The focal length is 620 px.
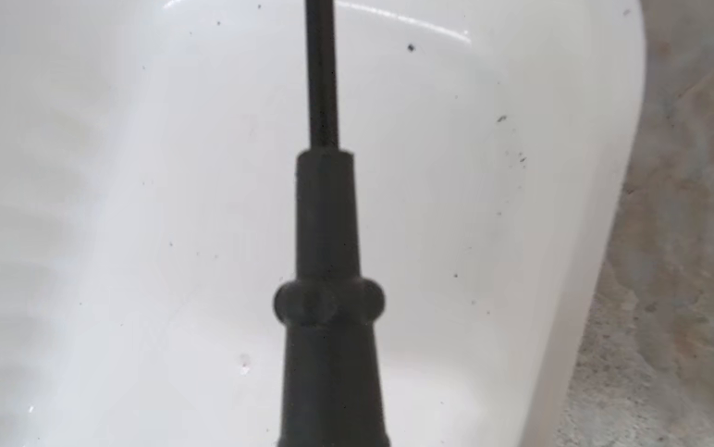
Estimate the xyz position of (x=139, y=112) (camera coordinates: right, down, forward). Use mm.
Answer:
(-73, -34, 210)

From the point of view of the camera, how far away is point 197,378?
19.7 centimetres

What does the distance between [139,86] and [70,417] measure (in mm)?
106

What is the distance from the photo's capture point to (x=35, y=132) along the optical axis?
7.46 inches

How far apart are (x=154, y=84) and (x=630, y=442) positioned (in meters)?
0.179

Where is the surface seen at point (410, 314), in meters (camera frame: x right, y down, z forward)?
(0.016, 0.026, 0.186)

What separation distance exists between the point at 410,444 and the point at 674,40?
0.435ft

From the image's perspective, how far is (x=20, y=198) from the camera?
0.626 feet

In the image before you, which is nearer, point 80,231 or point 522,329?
point 522,329

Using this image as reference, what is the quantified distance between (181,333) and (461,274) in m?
0.091

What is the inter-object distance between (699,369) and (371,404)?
0.128 metres

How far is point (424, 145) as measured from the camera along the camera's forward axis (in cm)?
19.0

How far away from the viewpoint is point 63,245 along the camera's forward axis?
0.205 metres

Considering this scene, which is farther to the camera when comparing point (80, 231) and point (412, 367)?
point (80, 231)

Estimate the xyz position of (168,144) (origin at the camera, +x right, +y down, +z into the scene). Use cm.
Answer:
(-6.3, -2.3, 20.7)

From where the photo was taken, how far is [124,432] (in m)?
0.201

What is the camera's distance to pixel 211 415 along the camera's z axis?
195mm

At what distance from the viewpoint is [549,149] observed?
0.182 metres

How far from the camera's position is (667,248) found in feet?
0.574

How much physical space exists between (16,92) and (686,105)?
0.191 m
